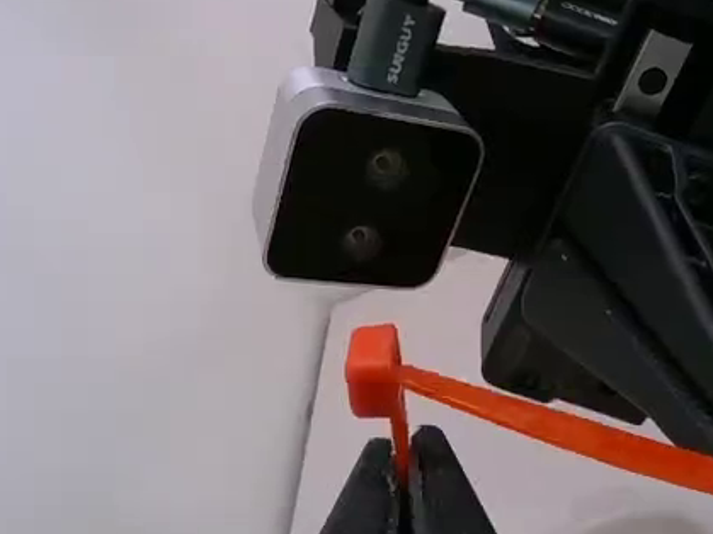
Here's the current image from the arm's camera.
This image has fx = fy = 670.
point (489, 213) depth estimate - 15.8 cm
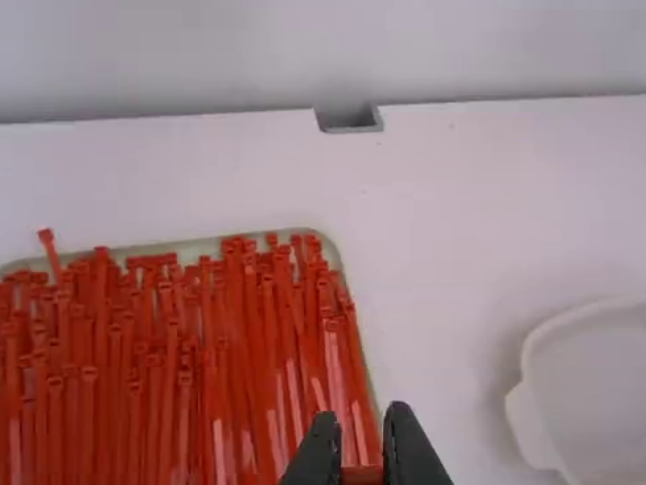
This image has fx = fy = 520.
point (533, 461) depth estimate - 35.1 cm
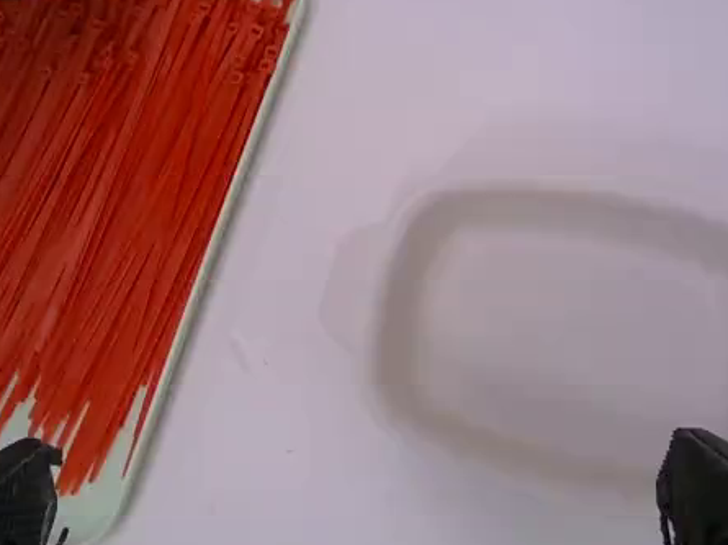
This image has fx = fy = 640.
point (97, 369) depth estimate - 37.7 cm
